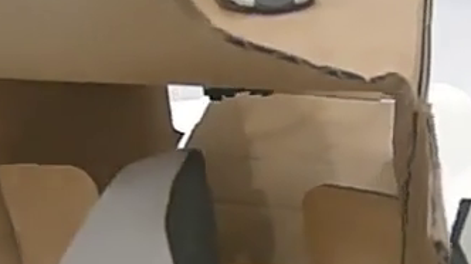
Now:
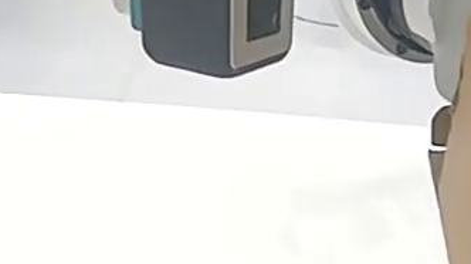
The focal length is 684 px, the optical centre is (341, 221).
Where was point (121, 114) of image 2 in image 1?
hidden
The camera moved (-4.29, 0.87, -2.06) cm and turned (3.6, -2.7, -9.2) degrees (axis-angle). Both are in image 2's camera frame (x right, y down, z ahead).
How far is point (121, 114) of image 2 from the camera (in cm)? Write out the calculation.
In image 1: hidden, so can't triangulate
Depth by eye ≈ 57.8 cm
